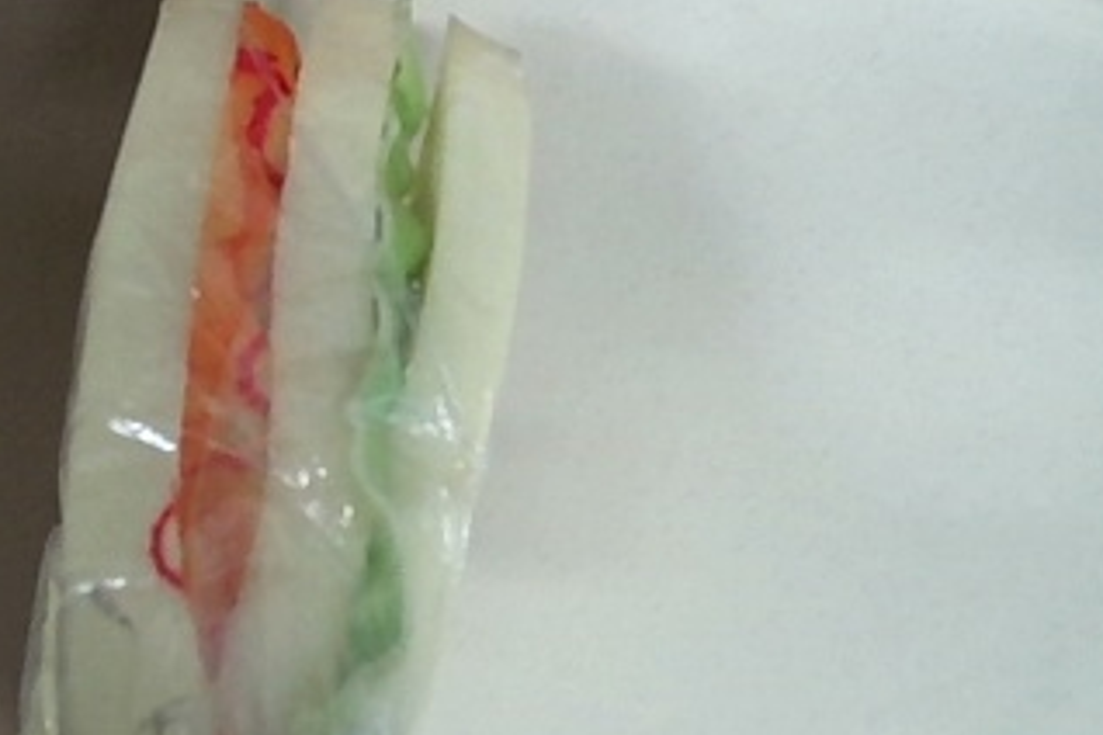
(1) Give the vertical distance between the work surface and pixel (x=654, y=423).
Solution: 0 mm
